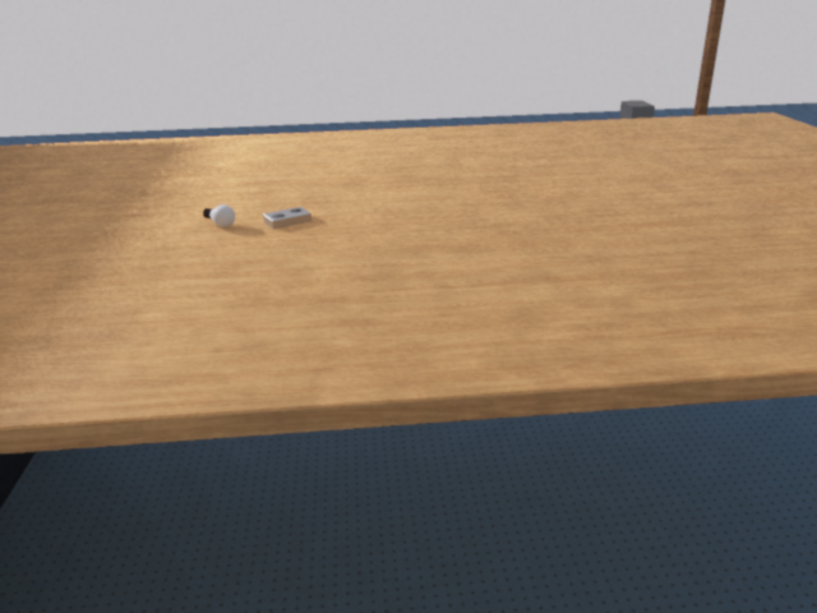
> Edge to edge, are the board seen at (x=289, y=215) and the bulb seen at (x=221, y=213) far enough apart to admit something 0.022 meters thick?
Yes
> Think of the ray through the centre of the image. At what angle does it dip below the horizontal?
27 degrees
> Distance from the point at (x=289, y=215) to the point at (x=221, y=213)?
0.104 meters
